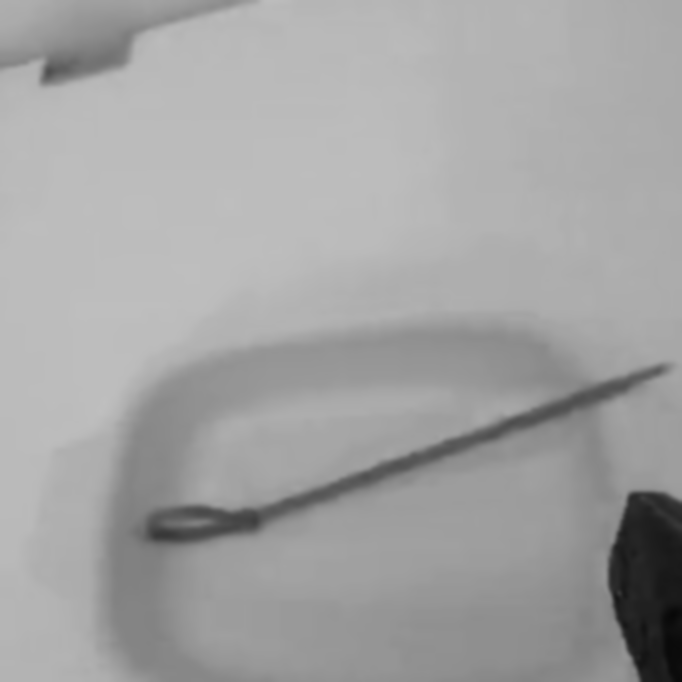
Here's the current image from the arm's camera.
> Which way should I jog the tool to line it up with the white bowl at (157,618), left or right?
left
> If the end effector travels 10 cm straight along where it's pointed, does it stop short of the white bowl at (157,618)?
yes
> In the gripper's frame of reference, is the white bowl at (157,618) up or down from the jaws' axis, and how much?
down 18.0 cm
